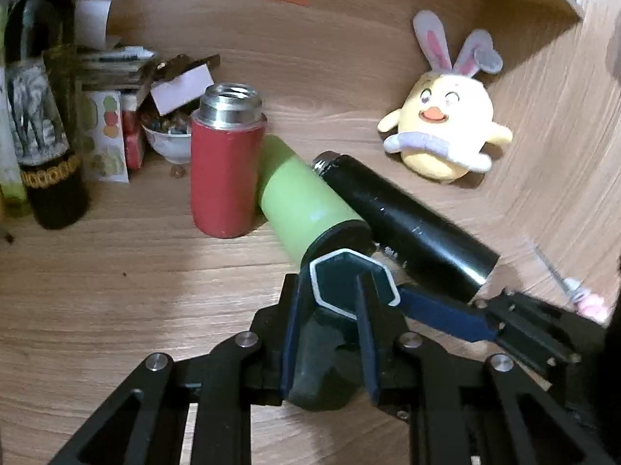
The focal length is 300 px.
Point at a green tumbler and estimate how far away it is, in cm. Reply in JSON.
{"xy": [313, 223], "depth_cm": 21.9}
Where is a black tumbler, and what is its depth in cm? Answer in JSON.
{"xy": [441, 256], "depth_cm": 23.8}
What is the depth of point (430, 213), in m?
0.263
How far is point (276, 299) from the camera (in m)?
0.223
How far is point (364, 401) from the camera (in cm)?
16.8
